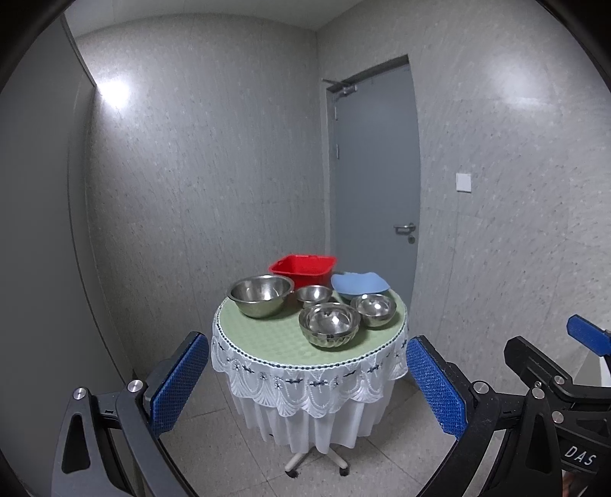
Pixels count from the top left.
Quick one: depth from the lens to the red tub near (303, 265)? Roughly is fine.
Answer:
Depth: 53 in.
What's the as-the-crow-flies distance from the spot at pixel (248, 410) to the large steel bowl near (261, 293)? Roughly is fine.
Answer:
Around 20 in, point to point.
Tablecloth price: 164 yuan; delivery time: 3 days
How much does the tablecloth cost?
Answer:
The tablecloth costs 164 yuan.
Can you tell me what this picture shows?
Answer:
Several metal bowls, a red tub and a flat blue item sit on a round table with a green and white lacy cover, in a grey-walled room with a door behind.
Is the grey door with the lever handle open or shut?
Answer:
Shut
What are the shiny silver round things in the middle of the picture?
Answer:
Metal bowls
